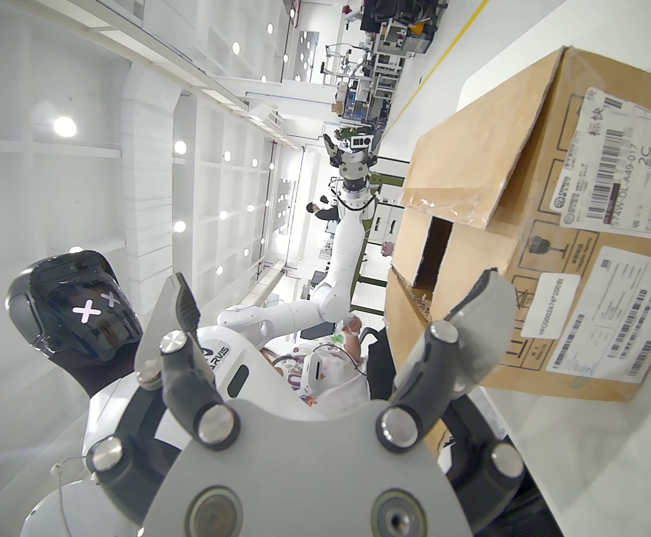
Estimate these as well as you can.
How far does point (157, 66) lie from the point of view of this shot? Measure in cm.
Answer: It's 389.2 cm away.
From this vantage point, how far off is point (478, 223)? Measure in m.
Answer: Its depth is about 0.164 m.
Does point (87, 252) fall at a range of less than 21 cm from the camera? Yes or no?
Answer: No.
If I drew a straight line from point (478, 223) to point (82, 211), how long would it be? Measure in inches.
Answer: That's roughly 201.8 in.
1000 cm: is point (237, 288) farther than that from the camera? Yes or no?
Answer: No.
